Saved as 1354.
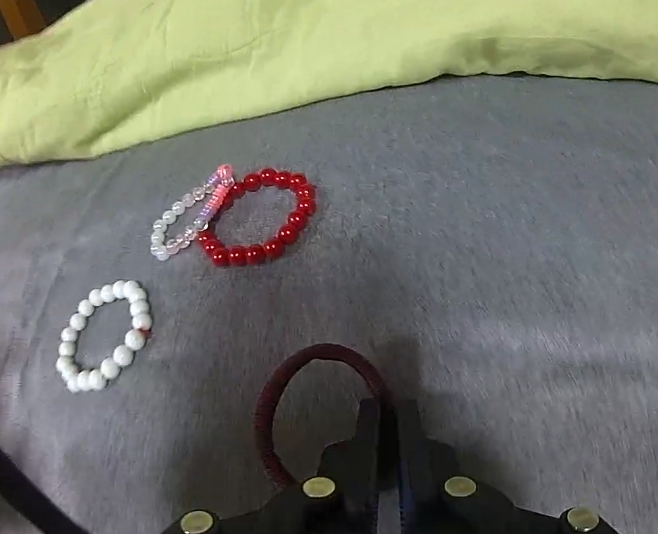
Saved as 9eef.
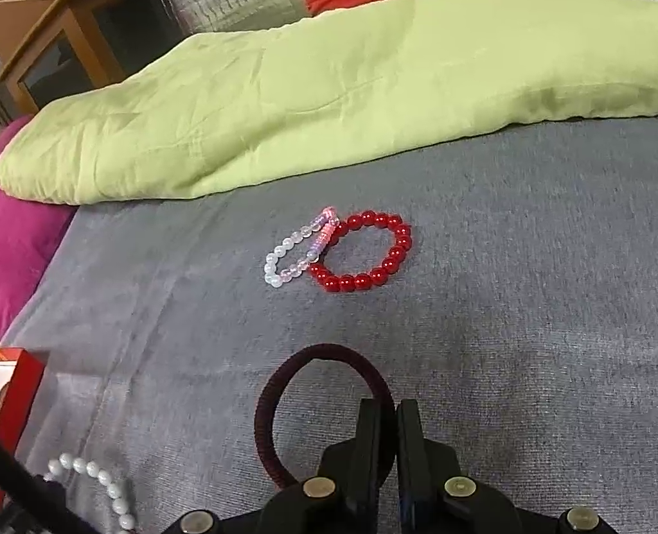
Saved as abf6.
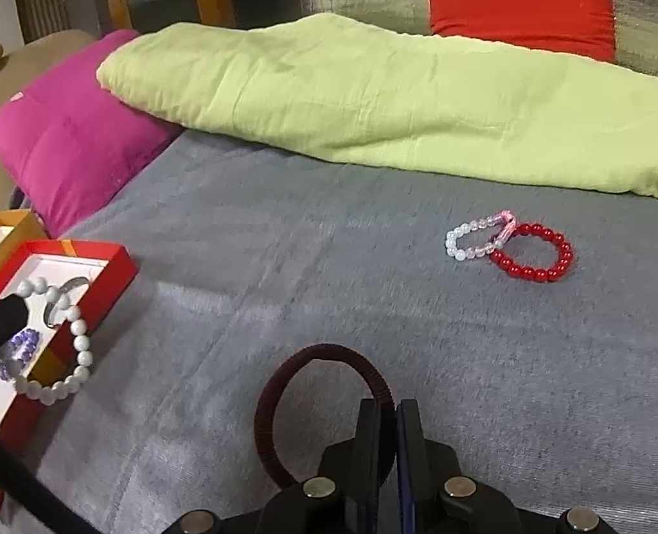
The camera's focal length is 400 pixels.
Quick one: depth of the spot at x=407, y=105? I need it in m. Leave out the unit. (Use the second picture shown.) 0.300
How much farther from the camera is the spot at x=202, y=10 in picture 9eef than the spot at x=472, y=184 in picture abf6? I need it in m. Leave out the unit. 0.465
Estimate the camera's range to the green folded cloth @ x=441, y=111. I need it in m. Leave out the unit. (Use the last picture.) 0.367
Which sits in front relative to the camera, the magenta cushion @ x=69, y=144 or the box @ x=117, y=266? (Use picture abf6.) box
